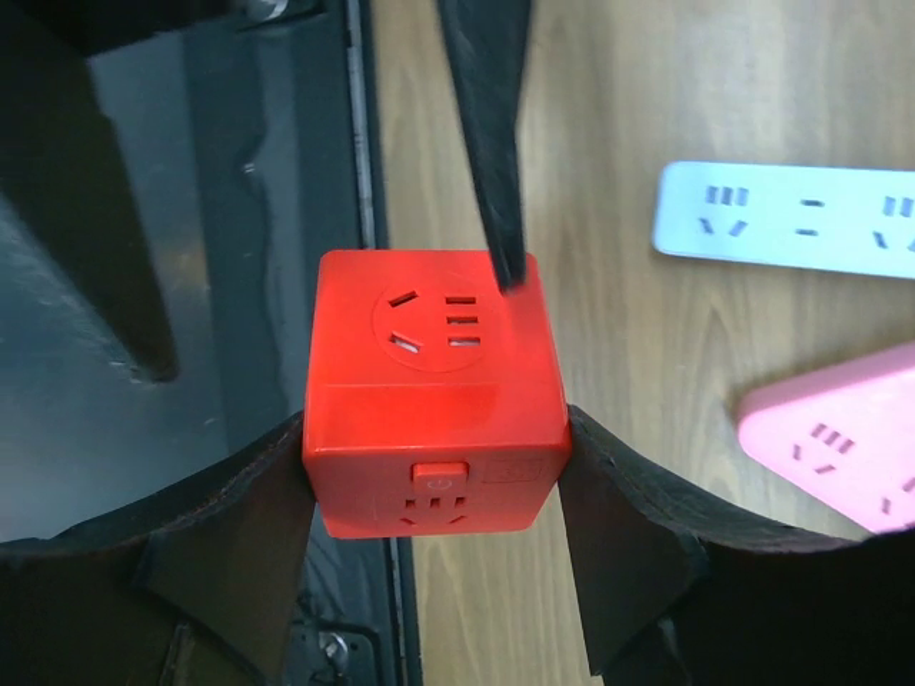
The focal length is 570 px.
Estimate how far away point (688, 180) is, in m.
0.262
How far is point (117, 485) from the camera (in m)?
0.461
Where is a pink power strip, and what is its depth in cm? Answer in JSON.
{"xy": [834, 429], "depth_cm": 24.8}
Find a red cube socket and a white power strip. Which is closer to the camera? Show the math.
Red cube socket: at (436, 420), depth ≈ 12.2 cm
White power strip: at (811, 217), depth ≈ 24.7 cm
Comparison: 12.2 < 24.7
Answer: red cube socket
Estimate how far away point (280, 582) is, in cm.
11.2
